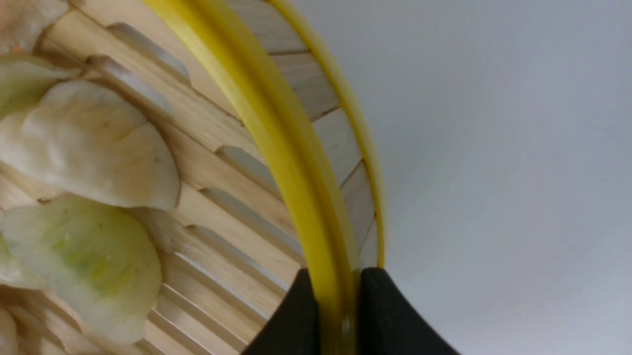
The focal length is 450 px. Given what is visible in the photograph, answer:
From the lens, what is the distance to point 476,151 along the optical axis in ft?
0.850

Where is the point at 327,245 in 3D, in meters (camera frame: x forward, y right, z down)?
(0.086, 0.000, 0.012)

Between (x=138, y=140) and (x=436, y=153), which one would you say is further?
(x=436, y=153)

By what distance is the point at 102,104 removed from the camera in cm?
13.2

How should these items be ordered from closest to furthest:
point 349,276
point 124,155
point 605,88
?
1. point 349,276
2. point 124,155
3. point 605,88

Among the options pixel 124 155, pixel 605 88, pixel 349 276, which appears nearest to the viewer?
pixel 349 276

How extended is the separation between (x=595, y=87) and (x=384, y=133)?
0.379ft

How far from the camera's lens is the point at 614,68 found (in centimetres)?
24.1

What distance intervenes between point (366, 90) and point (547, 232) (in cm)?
13.2

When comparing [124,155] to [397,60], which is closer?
[124,155]

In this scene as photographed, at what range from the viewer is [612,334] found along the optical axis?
253 millimetres

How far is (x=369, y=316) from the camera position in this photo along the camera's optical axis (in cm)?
9.3

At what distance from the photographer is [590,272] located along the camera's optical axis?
25.3cm

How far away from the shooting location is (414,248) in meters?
0.271

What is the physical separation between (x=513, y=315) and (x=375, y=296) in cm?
20.0

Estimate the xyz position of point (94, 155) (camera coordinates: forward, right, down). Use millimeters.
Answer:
(129, -66, -9)

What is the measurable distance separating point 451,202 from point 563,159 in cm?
6.4

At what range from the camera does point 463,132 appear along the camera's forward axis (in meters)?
0.260

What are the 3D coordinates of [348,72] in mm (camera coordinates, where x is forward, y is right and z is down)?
(269, 14, -68)

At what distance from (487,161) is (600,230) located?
0.071 meters

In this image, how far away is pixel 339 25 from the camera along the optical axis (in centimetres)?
26.8

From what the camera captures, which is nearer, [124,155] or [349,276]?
[349,276]

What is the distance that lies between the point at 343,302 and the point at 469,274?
19.7 centimetres
